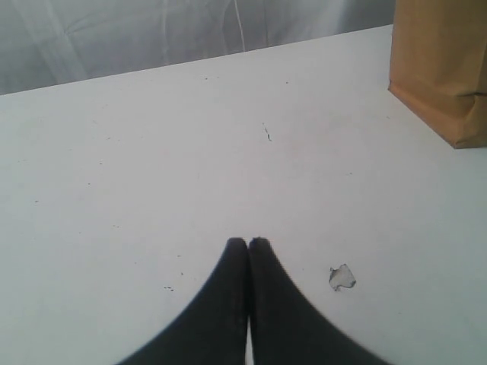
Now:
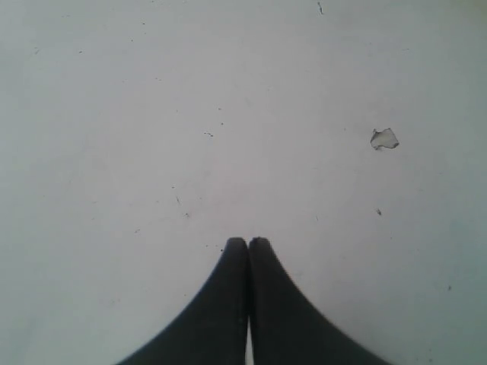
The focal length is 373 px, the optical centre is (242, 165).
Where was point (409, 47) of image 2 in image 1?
[351, 171]
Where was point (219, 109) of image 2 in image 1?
[180, 255]
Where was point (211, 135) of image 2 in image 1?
[174, 288]
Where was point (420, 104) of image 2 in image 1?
[369, 234]
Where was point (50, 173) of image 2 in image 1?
out of view
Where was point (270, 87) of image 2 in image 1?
[229, 224]
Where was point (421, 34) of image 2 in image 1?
[360, 157]
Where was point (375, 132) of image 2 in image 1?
[332, 270]
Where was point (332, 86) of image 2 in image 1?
[287, 219]
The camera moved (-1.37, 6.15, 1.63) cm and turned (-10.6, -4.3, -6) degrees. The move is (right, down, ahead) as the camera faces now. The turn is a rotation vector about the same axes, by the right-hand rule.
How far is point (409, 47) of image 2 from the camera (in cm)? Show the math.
In image 1: (351, 171)
Lens distortion: small
Without the rotation = (351, 171) rotated by (10.6, 4.3, 6) degrees = (386, 114)
Parallax in y = 114 - 47 = 67 px
Pixels from centre = 114 - 165 = -51 px
Depth = (focal length * move down - pixels from centre * move ahead) / parallax = (373 * 6.15 - (-51) * 1.63) / 67 = (2293.95 - (-83.13)) / 67 = 2377.08 / 67 = 35.5 cm
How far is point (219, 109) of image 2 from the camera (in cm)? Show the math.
In image 1: (180, 255)
Lens distortion: small
Without the rotation = (180, 255) rotated by (10.6, 4.3, 6) degrees = (204, 179)
Parallax in y = 179 - 109 = 70 px
Pixels from centre = 179 - 165 = 14 px
Depth = (focal length * move down - pixels from centre * move ahead) / parallax = (373 * 6.15 - 14 * 1.63) / 70 = (2293.95 - 22.82) / 70 = 2271.13 / 70 = 32.4 cm
